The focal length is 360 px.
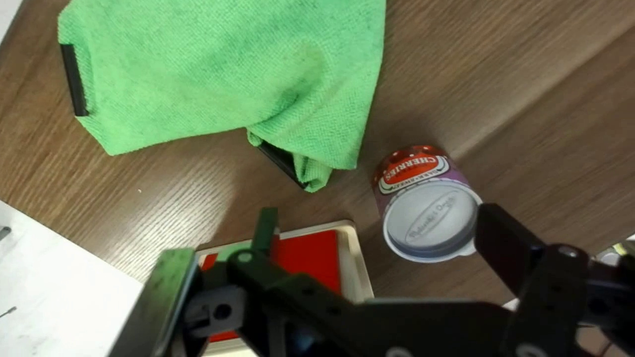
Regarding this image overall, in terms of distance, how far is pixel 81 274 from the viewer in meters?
1.348

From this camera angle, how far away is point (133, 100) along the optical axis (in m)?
0.255

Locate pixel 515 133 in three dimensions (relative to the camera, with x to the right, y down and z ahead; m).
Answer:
(0.143, -0.034, 0.264)

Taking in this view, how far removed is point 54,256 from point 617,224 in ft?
5.181

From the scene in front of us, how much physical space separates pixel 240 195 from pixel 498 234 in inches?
8.08

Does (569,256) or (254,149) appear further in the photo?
(254,149)

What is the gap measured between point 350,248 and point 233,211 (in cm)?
10.4

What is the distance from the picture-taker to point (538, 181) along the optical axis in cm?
28.4

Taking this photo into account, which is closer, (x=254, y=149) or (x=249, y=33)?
(x=249, y=33)

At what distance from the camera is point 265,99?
230mm

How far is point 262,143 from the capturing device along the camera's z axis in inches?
10.24

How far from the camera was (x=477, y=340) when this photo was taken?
0.276ft

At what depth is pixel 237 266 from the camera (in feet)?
0.362

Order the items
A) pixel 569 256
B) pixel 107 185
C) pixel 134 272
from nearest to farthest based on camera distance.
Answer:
pixel 569 256
pixel 107 185
pixel 134 272

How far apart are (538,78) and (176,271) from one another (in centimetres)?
25.2

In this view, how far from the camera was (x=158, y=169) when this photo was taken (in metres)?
0.289

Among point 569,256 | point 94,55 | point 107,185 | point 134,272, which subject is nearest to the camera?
point 569,256

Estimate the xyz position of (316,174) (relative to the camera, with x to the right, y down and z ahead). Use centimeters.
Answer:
(-0.1, -0.4, 26.0)

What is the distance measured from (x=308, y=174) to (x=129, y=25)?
0.496 feet

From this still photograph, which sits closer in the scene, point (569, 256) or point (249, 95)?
point (569, 256)

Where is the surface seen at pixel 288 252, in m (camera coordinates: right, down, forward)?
(-0.023, 0.058, 0.292)

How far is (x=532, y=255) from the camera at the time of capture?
0.413 ft

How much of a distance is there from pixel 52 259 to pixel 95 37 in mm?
1403
